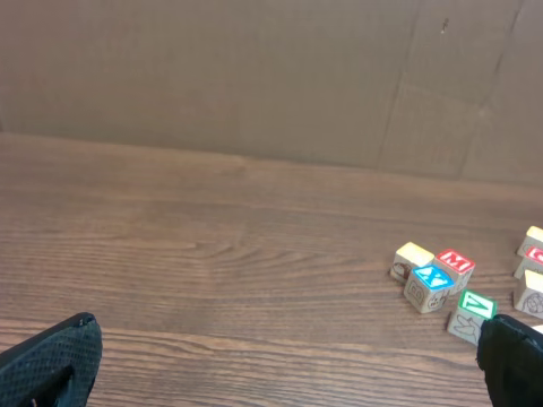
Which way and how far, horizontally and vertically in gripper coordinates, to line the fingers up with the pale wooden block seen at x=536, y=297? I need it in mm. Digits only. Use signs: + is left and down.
[-238, 161]
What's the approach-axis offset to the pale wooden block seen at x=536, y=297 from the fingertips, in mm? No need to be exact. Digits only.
203
